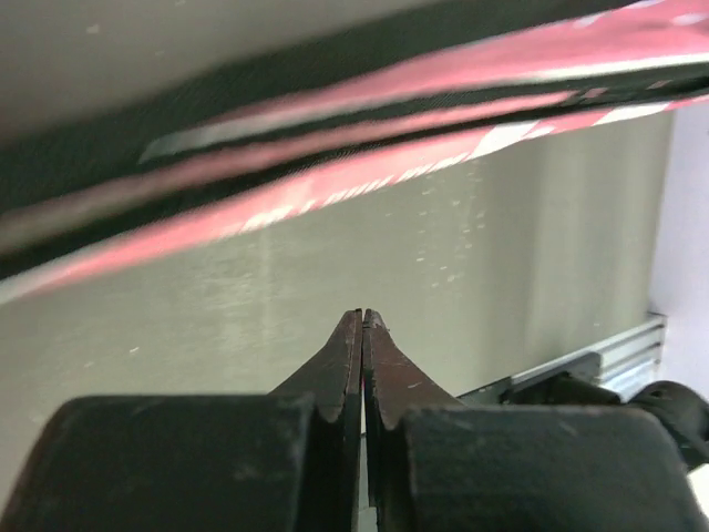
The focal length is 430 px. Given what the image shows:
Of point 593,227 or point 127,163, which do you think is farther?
point 593,227

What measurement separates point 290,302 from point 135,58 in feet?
0.519

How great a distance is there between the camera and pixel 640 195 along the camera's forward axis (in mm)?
559

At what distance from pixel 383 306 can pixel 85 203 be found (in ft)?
0.669

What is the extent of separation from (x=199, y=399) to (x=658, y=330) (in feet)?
2.623

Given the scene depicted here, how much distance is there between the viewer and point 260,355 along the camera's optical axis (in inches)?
10.85

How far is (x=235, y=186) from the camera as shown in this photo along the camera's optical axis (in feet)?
0.788

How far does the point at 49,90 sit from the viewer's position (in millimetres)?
191

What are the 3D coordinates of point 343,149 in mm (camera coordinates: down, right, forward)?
(-71, -10, 260)

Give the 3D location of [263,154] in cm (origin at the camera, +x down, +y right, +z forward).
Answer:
(-6.3, -5.4, 24.3)

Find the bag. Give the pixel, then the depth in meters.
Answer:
[388,177], 0.303 meters

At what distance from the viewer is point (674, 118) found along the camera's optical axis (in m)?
0.582

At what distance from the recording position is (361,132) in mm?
261

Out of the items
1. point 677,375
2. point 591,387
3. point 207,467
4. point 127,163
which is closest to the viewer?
point 207,467

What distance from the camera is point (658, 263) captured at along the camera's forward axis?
0.661 meters

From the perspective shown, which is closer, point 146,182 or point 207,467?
point 207,467

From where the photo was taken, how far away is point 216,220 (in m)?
0.242

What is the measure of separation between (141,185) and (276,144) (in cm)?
7.4
